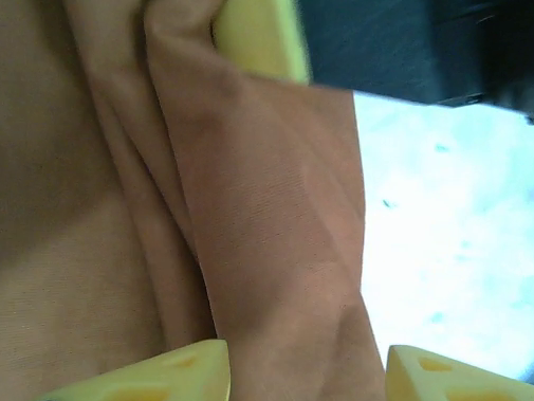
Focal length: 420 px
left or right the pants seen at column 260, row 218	left
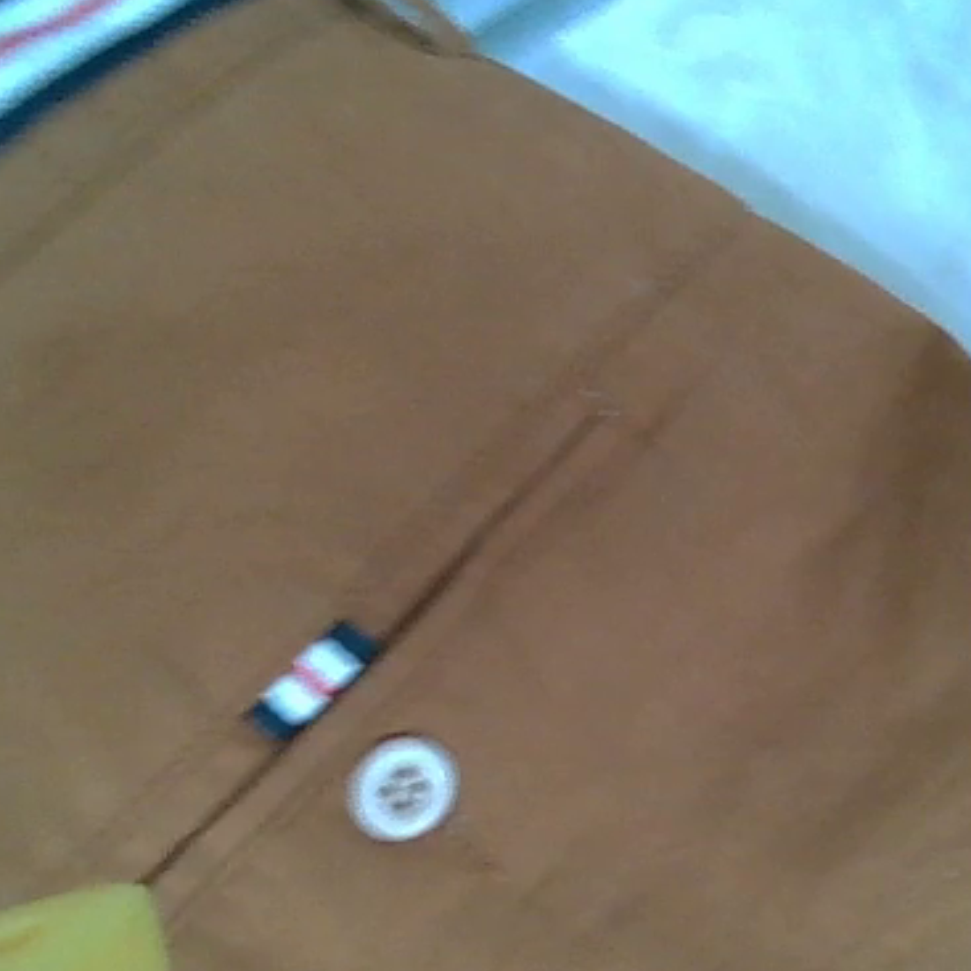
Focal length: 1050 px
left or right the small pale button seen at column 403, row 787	left
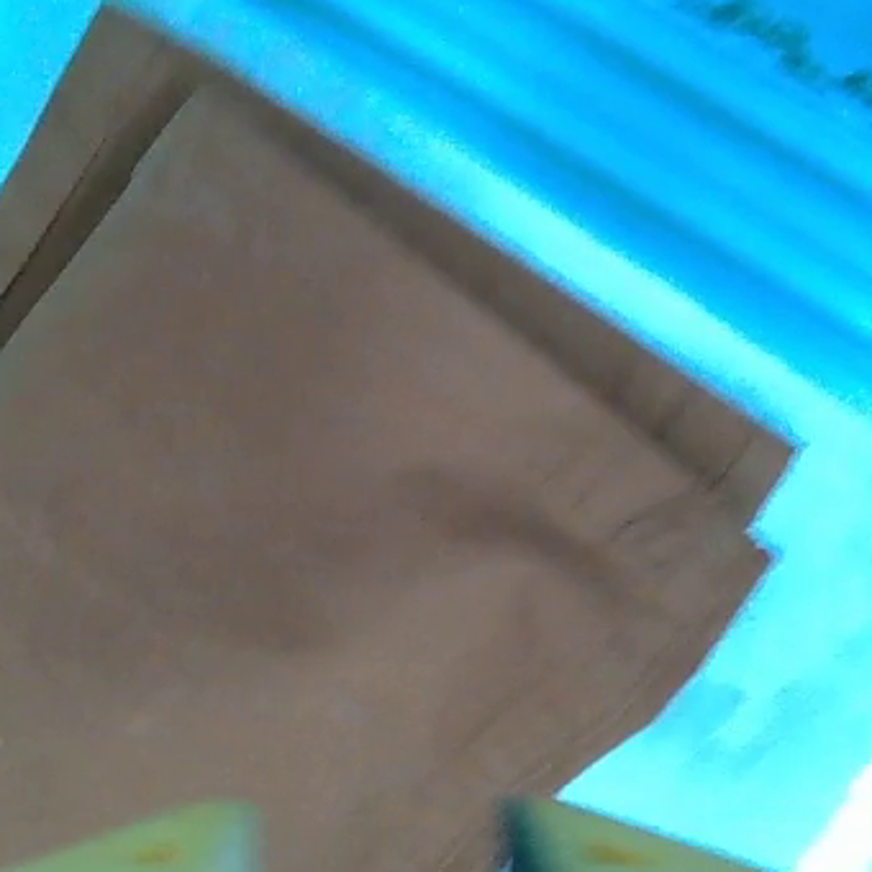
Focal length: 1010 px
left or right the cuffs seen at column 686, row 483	right
